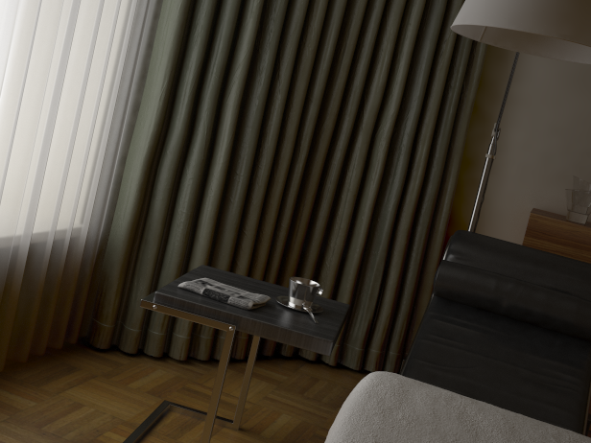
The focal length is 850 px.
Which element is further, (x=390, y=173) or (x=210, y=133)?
(x=390, y=173)

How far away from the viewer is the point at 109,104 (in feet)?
9.91

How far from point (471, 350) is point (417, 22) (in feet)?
4.93

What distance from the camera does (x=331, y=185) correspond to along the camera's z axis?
12.0 ft

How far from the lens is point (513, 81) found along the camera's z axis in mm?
3991

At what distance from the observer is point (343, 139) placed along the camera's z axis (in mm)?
3639

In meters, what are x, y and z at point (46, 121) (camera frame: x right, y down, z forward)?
(-0.80, -0.32, 2.69)

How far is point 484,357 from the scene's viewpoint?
2823 mm

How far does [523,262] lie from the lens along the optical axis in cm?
305

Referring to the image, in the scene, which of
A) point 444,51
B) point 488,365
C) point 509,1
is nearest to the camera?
point 509,1

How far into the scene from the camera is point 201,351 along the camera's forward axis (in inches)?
137

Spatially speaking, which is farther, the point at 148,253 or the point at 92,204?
the point at 148,253

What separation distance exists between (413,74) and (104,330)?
1703mm

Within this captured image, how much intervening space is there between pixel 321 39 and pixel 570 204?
1279 millimetres

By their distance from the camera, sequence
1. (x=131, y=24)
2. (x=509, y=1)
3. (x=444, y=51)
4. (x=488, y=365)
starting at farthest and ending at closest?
(x=444, y=51) > (x=131, y=24) > (x=488, y=365) > (x=509, y=1)

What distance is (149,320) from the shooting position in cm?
340

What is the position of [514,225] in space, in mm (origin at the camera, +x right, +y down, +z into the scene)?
(1038, 18, 4037)

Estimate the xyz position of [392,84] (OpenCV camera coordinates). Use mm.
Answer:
(425, -598, 3677)

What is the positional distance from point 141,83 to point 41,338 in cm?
101

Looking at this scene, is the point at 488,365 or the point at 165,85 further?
the point at 165,85

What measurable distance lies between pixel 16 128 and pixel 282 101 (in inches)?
45.3

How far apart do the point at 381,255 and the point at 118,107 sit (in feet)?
4.47

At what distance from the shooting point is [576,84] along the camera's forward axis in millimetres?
3909
